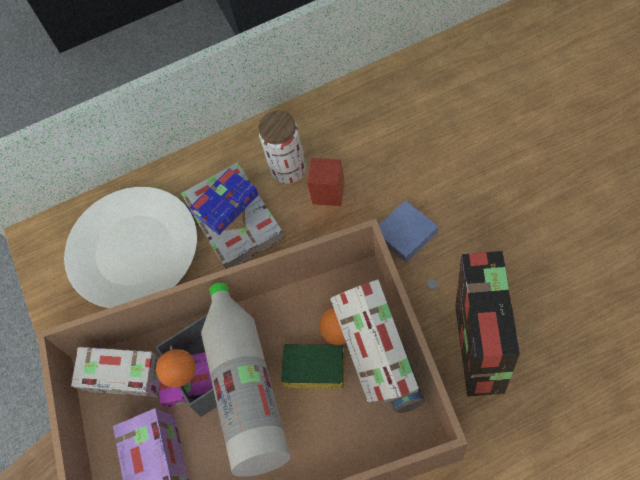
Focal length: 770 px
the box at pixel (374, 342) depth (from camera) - 1.2 metres
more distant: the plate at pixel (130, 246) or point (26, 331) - Point (26, 331)
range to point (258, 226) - 1.4 metres
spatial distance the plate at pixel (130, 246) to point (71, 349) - 0.2 metres
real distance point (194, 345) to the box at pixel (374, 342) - 0.4 metres
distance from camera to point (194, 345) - 1.4 metres
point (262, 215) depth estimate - 1.4 metres
